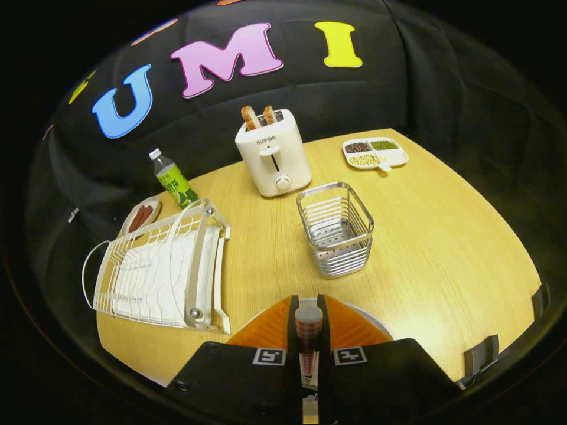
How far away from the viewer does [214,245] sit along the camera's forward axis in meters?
0.348

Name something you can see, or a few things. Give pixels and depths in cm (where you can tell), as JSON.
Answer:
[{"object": "steel wire basket", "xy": [335, 229]}, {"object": "white plate", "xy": [367, 317]}, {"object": "white wire dish rack", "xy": [160, 274]}, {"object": "green-labelled plastic bottle", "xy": [173, 179], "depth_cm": 42.7}, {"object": "round light-wood table", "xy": [447, 253], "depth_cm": 21.0}, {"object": "patterned spoon", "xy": [308, 330]}]

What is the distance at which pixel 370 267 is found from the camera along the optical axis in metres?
0.246

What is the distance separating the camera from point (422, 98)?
0.536 meters

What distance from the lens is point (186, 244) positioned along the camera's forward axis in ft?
1.248

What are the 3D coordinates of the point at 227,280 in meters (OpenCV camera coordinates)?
(-0.098, 0.130, 0.302)

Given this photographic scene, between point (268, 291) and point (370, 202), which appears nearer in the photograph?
point (268, 291)

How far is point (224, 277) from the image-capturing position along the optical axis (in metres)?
0.310

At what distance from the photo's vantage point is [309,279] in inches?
10.36

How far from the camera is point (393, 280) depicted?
0.218m

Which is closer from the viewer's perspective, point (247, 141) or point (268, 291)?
point (268, 291)

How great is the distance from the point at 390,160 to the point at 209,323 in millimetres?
525

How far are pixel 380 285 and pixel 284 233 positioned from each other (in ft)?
0.629

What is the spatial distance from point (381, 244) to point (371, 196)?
0.124 metres

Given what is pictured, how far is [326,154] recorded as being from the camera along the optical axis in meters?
0.516

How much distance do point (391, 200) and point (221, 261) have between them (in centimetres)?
33.5

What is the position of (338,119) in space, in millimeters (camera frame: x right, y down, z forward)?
(201, -425, 660)

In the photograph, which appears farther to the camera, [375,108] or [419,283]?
[375,108]
